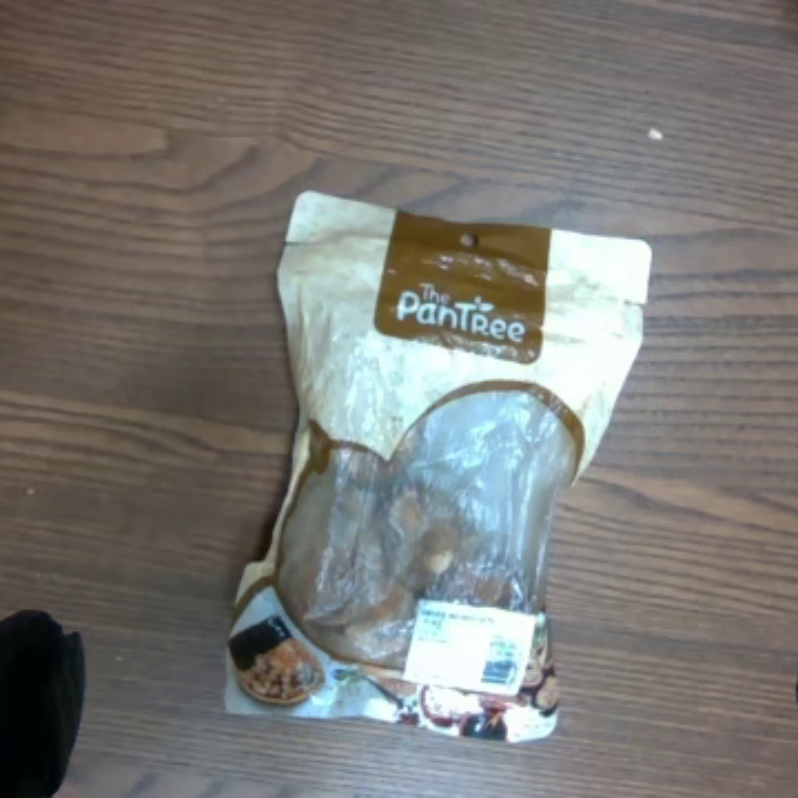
What's the distance from the claw tips to the brown snack bag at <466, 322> in cm? Just the number. 21.3
Which side of the fingers is the white barcode label at <471, 643> on, and how far over in cm? Just the number. Positive means left. -2.0
How much farther forward along the gripper's pointing direction is the white barcode label at <471, 643> than the fingertips in cm? Just the number. 15.1
